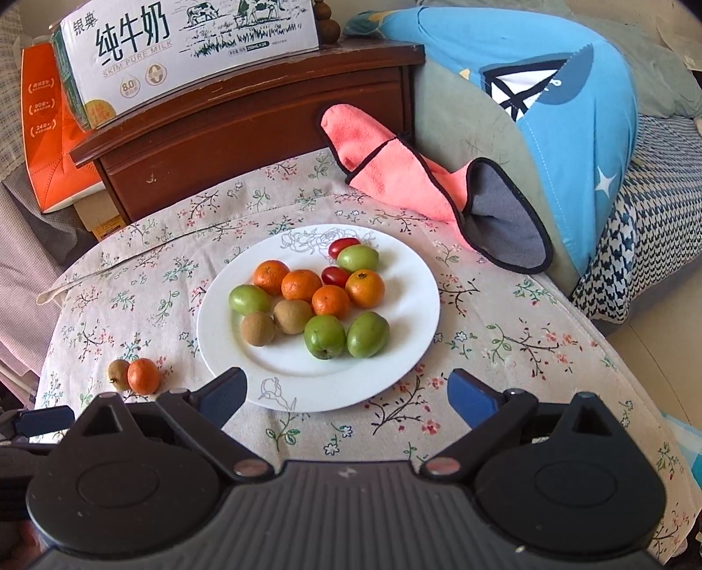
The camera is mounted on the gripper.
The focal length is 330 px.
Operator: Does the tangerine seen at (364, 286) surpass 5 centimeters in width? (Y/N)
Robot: N
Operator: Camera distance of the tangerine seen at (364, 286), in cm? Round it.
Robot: 26 centimeters
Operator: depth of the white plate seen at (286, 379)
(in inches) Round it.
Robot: 9 inches
